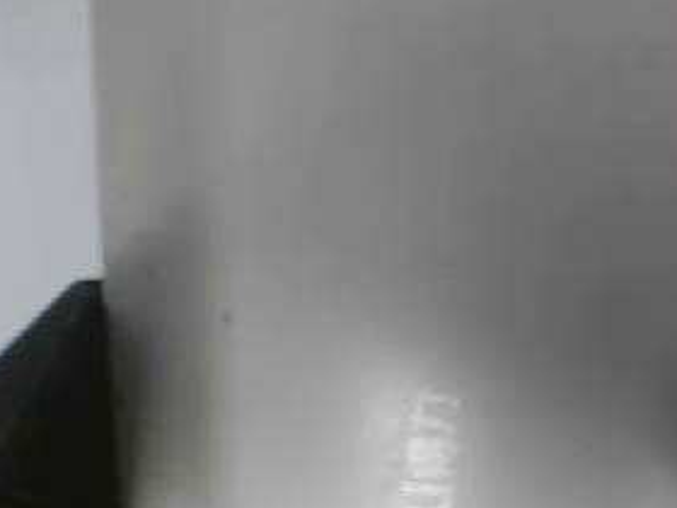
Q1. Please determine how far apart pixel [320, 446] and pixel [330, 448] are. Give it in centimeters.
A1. Looks like 0.1 centimeters.

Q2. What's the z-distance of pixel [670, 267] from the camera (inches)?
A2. I'd estimate 3.9 inches.

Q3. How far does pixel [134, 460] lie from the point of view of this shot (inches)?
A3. Around 4.5 inches.

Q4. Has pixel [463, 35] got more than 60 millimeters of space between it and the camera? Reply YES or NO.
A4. YES

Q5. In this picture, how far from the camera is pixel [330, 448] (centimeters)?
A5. Maybe 10.9 centimeters.

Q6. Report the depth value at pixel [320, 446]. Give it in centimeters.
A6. Estimated at 10.9 centimeters.

